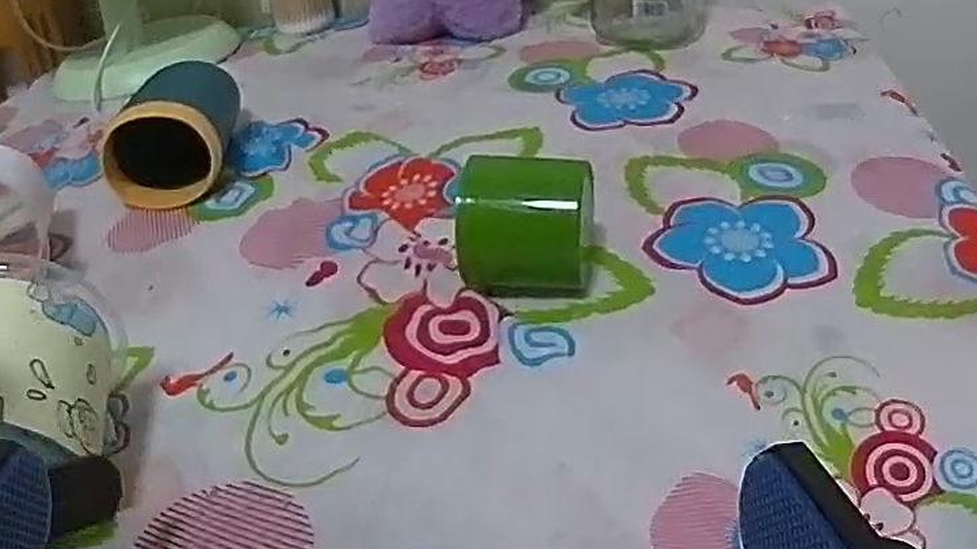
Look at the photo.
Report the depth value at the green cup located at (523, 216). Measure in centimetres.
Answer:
around 29.9 centimetres
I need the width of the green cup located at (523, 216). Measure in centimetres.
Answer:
around 4.9 centimetres
